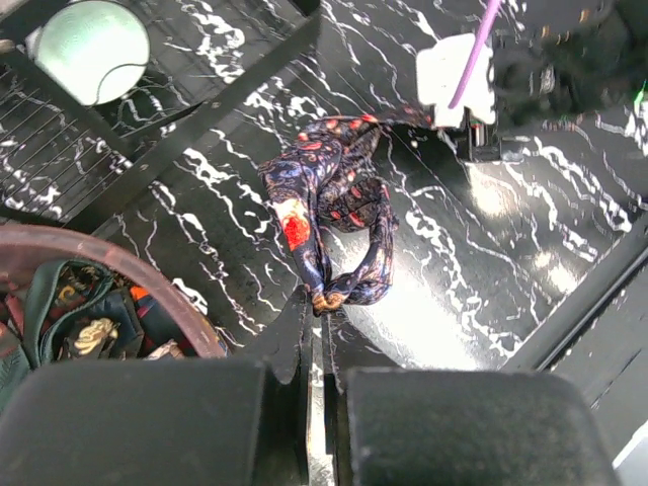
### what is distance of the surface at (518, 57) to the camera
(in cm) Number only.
32.5

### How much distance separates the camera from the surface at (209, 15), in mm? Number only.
469

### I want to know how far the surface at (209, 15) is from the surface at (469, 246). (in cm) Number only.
41.5

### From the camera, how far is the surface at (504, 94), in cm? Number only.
33.5

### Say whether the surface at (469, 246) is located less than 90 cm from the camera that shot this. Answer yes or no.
Yes.

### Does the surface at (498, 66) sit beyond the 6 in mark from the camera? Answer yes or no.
Yes.

